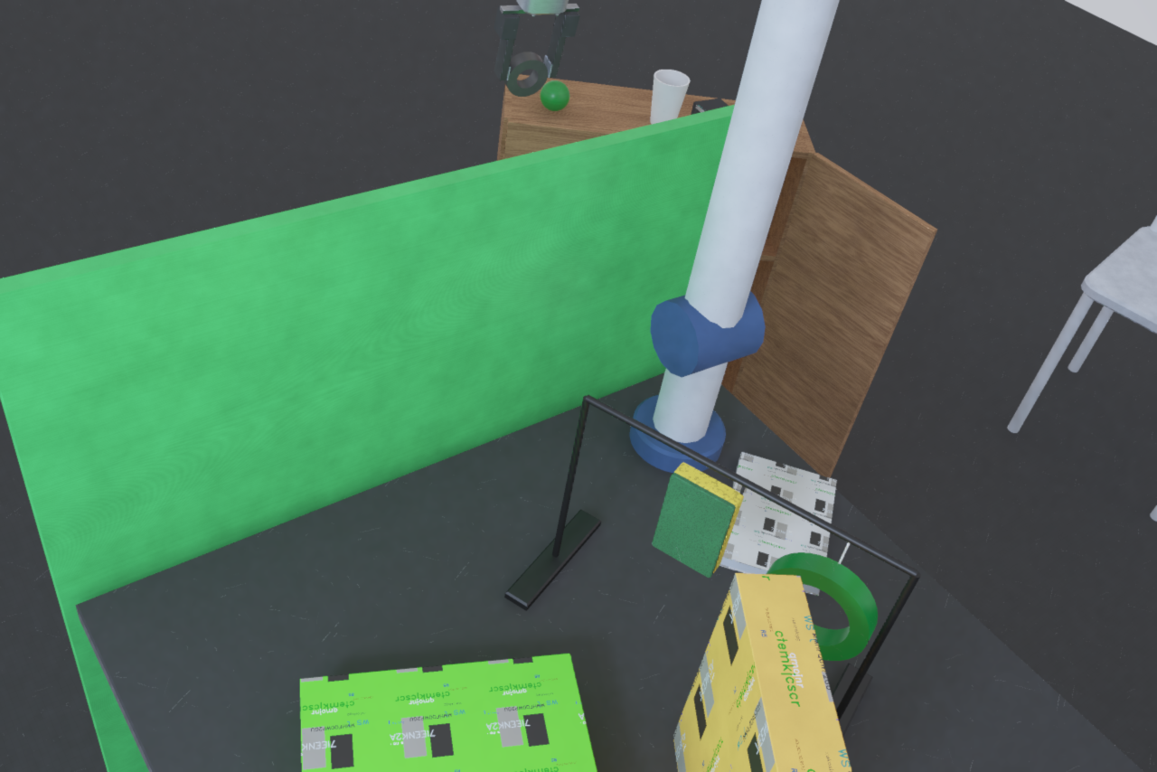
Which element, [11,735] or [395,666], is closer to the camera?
[395,666]

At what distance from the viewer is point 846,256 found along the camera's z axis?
6.956ft

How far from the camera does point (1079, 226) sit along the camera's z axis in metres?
3.58

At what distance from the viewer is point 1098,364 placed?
9.890ft

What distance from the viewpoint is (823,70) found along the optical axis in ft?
13.84

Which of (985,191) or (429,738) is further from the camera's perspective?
(985,191)

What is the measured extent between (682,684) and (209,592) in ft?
1.70

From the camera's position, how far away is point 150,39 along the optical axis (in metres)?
3.62

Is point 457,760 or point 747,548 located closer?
point 457,760

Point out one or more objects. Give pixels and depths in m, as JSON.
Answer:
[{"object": "sponge", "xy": [697, 519], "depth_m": 1.063}, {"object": "book", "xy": [774, 523], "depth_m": 1.335}]

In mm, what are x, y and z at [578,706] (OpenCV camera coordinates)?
(0, 313, 1060)

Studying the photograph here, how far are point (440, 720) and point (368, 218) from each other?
492 millimetres

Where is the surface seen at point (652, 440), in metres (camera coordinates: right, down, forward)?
(0.094, 0.070, 1.387)

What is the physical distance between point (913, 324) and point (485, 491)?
2.02 meters

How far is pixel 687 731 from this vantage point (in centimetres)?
106.1

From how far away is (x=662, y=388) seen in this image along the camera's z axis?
1.38m

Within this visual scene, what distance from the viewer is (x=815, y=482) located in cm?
140.0

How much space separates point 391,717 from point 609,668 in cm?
25.4
